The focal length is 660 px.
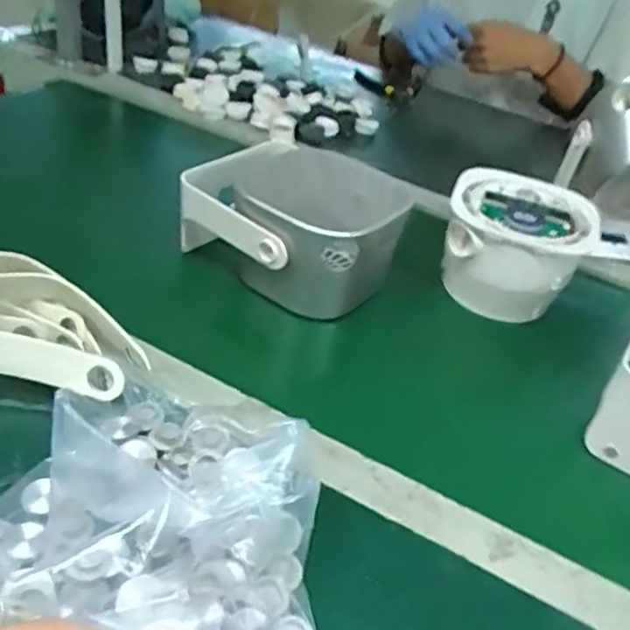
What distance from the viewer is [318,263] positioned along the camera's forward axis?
0.56 m

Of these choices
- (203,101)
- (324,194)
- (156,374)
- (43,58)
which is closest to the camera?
(156,374)

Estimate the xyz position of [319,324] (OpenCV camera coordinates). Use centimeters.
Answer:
(0.5, 0.9, 62.4)

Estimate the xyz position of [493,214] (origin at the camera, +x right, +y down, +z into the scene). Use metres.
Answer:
(0.167, -0.094, 0.615)

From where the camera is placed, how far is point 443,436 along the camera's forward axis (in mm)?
723

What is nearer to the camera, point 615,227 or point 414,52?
point 615,227

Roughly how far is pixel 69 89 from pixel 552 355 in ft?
2.47

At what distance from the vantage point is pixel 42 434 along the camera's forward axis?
451 mm

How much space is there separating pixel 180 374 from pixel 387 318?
9.20 inches

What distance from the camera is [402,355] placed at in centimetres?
67.8

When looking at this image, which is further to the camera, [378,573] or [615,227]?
[615,227]

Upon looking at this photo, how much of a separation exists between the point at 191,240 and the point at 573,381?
0.43 m

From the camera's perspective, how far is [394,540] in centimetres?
41.7

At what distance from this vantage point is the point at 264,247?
0.56 m

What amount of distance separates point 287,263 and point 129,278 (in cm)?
94.4

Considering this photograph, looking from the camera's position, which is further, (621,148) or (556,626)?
(621,148)

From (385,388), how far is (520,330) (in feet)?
0.51

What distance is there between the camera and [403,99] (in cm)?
108.9

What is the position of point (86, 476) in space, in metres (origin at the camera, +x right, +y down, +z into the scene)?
(-0.131, 0.093, 0.377)

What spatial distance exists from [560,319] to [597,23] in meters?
0.66

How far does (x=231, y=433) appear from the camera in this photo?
0.44 m

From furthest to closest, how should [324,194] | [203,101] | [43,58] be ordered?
1. [43,58]
2. [203,101]
3. [324,194]

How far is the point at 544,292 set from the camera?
613mm
